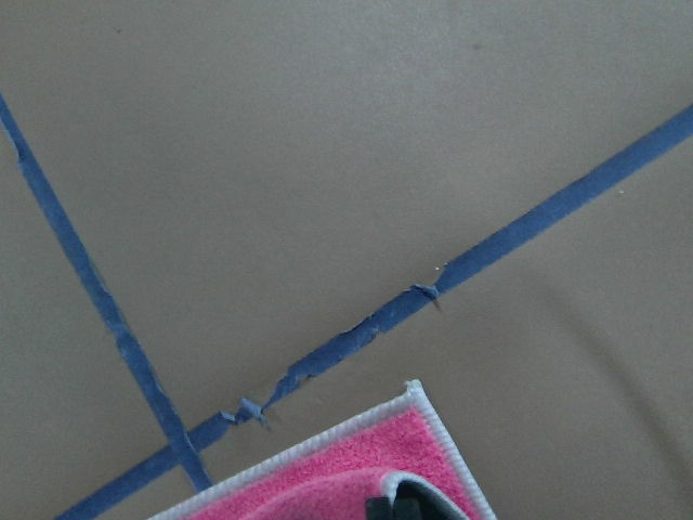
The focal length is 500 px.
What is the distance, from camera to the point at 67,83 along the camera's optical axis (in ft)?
0.824

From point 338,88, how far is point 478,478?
0.579 feet

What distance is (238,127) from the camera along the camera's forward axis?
0.233 metres

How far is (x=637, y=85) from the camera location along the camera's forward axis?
20.3 cm

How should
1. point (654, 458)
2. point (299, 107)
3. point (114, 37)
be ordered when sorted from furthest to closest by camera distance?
point (114, 37)
point (299, 107)
point (654, 458)

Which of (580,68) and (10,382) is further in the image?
(10,382)

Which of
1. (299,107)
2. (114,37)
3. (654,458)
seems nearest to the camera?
(654,458)

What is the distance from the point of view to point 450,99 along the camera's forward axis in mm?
216

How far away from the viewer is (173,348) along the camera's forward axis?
0.754 ft

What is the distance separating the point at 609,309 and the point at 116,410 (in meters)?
0.220

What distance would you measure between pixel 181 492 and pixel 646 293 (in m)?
0.214

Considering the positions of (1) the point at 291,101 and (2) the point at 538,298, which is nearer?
(2) the point at 538,298

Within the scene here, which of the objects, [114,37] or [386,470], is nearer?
[386,470]

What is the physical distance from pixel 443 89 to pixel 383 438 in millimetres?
151

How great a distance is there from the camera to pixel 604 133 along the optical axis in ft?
0.670

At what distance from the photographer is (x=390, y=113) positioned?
220 millimetres

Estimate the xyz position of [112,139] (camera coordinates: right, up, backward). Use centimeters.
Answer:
(-11.5, 5.8, -24.4)

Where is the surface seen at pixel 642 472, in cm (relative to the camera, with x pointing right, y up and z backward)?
(11.4, -8.3, -19.2)

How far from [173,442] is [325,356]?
8.0cm

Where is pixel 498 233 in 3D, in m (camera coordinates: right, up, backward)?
(0.063, 0.010, -0.208)

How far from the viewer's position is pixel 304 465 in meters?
0.213

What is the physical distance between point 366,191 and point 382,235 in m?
0.021

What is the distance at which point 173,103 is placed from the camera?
0.786 feet
